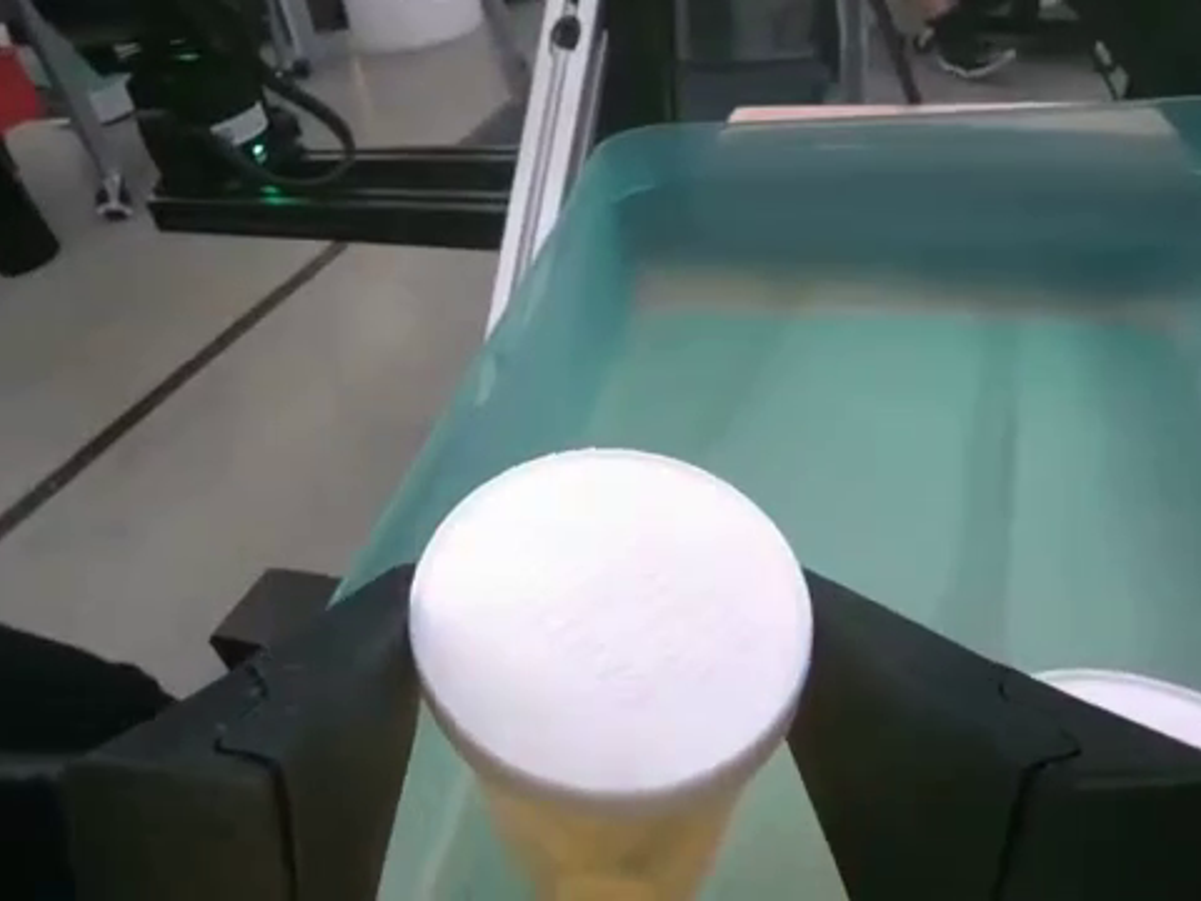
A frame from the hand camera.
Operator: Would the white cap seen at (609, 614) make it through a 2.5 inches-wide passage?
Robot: Yes.
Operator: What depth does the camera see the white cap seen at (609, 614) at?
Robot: The camera is 8.6 centimeters from the white cap seen at (609, 614).
